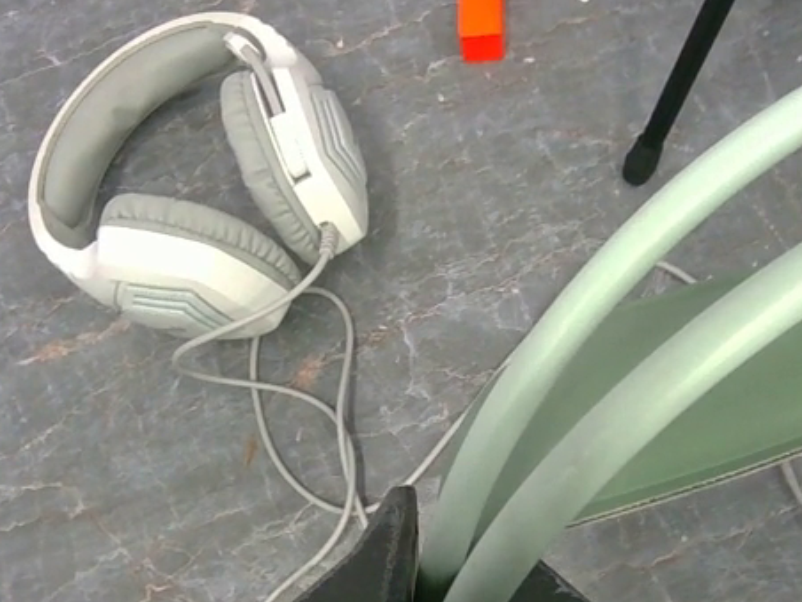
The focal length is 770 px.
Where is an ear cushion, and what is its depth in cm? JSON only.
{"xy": [267, 182], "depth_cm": 37.4}
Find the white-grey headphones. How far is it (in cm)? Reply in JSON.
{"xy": [172, 261], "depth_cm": 36.8}
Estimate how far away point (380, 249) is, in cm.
46.0
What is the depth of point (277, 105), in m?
0.378
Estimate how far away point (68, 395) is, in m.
0.464
